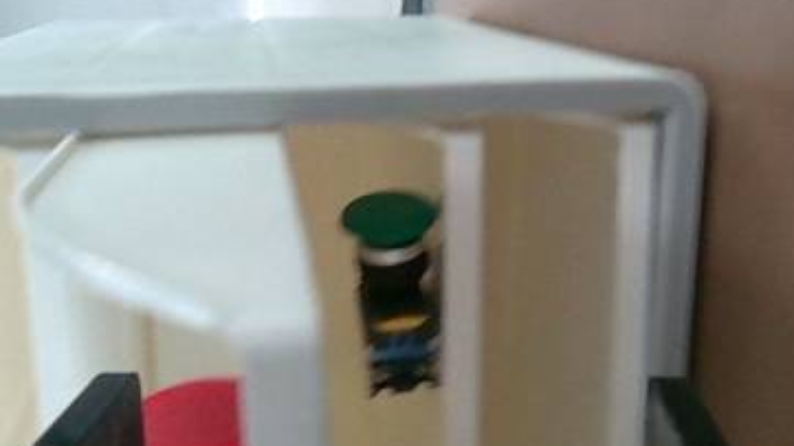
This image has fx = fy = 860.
The green-capped button seen at (383, 220) is positioned to the gripper's left.
Compared with the jaws, the red cap seen at (192, 431) is off to the left.
The up/down offset of the red cap seen at (192, 431) from the tool axis, in the tool frame, is 0.01 m down.
